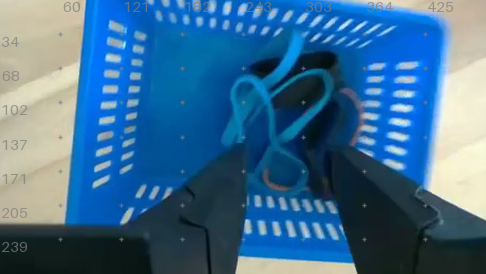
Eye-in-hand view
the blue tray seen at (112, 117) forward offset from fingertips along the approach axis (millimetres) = 50
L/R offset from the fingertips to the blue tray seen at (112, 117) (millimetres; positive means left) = +78
